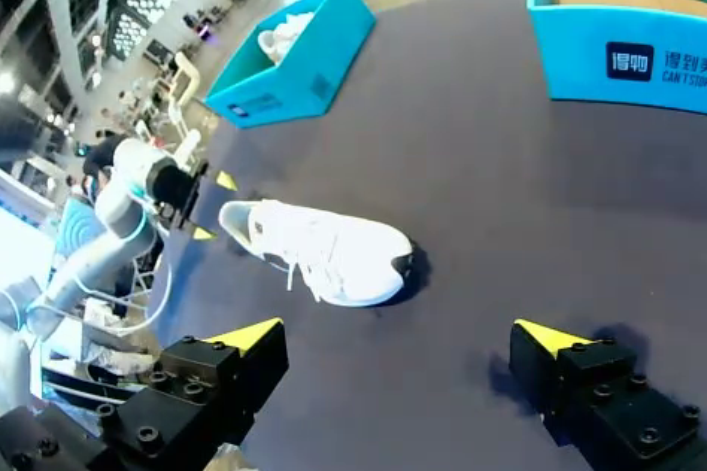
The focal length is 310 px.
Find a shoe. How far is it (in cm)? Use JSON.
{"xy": [354, 261], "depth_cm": 31.8}
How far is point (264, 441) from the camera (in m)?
0.356
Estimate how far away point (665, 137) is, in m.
0.260
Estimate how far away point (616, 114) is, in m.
0.302
